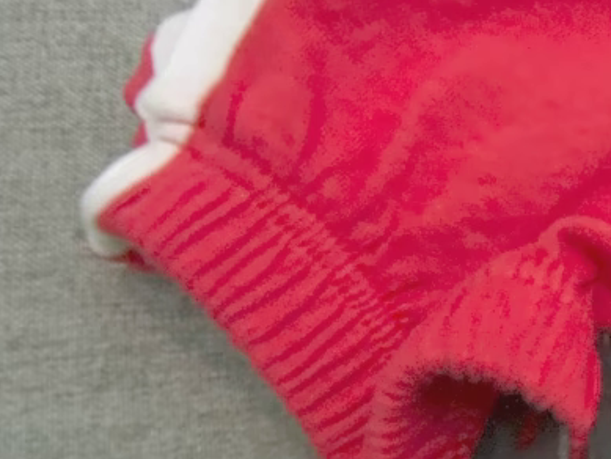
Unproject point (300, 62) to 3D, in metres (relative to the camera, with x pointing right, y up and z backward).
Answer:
(0.000, 0.023, -0.115)

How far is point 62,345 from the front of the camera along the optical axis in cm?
12.5

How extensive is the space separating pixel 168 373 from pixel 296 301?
0.027m

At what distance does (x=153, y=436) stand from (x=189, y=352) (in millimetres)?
13

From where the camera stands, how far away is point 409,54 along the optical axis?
0.386ft

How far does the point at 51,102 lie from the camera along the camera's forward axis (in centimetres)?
15.1

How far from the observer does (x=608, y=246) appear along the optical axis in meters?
0.096

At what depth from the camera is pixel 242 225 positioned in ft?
0.358

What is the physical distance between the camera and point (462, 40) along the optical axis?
0.387 feet

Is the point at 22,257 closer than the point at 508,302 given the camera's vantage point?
No

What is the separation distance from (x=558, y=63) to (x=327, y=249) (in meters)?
0.045

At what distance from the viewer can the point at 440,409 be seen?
9.1 centimetres

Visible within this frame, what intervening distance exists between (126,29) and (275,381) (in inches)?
3.32

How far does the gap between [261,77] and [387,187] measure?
0.073 ft

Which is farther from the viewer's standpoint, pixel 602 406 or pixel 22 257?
pixel 22 257

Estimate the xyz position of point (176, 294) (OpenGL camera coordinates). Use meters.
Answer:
(-0.019, -0.010, -0.129)

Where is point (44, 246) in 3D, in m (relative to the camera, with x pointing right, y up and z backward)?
(-0.038, -0.003, -0.135)

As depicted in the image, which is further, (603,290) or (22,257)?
(22,257)

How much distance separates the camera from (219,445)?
11.5 cm

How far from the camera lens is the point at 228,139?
11.3 cm

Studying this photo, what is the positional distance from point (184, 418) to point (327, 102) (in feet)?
0.162
